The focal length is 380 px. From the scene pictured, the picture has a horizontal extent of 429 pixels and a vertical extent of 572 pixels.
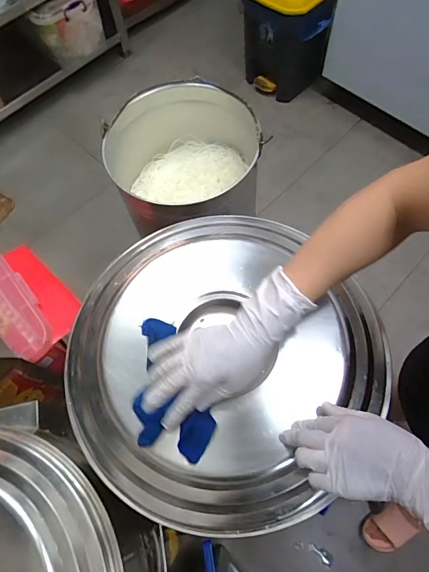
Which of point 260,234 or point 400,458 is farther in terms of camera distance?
point 260,234

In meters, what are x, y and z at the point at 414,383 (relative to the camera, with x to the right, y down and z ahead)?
(0.521, 0.256, 0.994)

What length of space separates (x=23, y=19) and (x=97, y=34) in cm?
32.3

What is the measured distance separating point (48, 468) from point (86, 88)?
6.687 ft

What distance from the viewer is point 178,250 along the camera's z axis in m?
0.568

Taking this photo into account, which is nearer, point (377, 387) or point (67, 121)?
point (377, 387)

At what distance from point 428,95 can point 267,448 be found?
1446mm

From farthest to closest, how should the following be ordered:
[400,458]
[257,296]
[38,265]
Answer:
1. [38,265]
2. [257,296]
3. [400,458]

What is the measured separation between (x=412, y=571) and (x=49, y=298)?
1214 mm

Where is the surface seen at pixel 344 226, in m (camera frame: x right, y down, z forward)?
(0.137, -0.063, 0.402)

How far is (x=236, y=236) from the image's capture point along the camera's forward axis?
1.878 ft

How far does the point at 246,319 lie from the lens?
424mm

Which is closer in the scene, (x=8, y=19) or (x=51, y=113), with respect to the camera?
(x=8, y=19)

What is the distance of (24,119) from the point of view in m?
1.844

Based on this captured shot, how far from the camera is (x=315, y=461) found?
377 mm

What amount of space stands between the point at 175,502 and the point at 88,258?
4.298 feet

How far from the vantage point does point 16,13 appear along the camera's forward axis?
1588mm

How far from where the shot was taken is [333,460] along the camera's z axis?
0.366m

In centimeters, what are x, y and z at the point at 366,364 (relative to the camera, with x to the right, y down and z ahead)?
(19.4, 10.1, 48.7)

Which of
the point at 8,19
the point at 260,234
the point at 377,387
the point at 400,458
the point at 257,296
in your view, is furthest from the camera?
the point at 8,19

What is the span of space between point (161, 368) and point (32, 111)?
1.890 metres

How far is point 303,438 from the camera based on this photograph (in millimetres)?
402

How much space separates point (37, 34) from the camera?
1700mm
